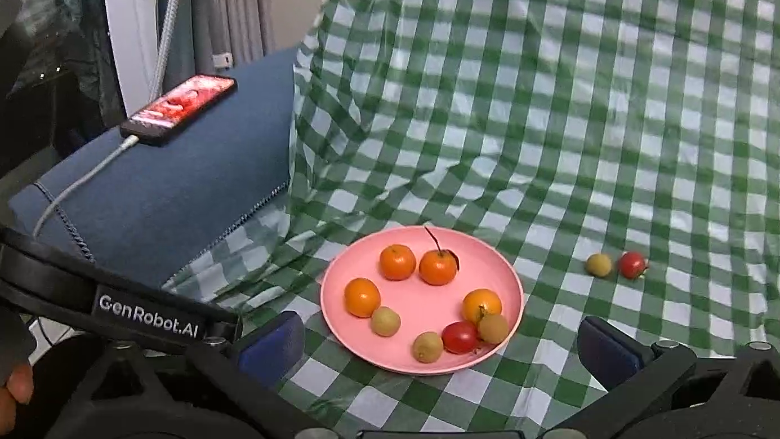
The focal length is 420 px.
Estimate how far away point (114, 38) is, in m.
0.79
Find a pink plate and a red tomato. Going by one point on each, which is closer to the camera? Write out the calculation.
Pink plate: pixel (425, 307), depth ~ 41.4 cm
Red tomato: pixel (460, 337), depth ~ 35.9 cm
Compare the depths: 35.9 < 41.4
Closer to the camera: red tomato
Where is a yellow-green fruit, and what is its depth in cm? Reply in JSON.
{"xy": [384, 319], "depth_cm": 37.4}
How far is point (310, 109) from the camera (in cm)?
54.6
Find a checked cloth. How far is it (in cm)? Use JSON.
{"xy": [557, 85], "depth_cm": 62.0}
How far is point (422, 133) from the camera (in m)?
0.66
